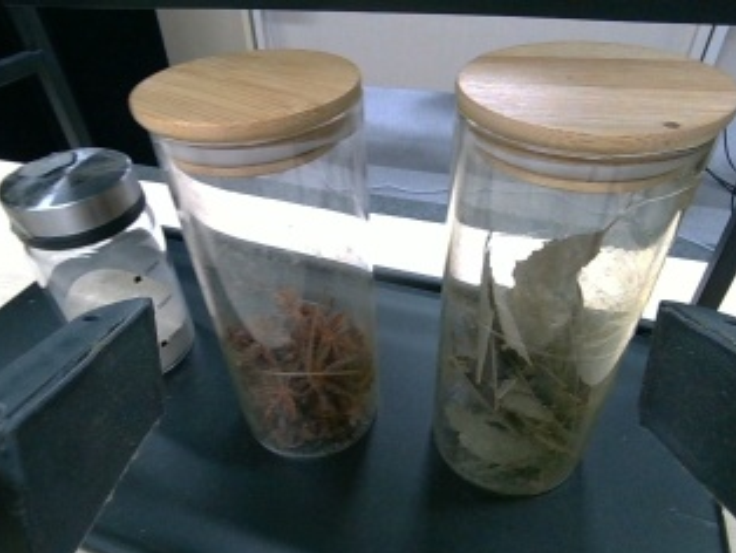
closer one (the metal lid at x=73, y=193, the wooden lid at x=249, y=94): the wooden lid
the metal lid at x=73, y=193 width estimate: 0.049 m
